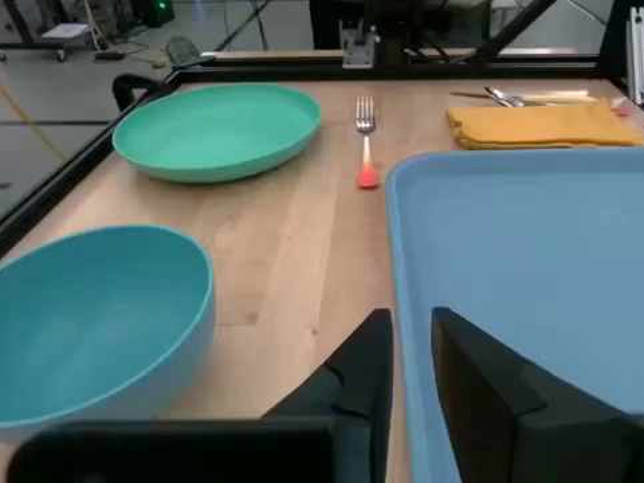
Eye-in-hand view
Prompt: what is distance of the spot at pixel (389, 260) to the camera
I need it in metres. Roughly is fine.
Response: 0.39 metres.

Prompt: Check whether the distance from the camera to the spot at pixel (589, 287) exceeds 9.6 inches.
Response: Yes.

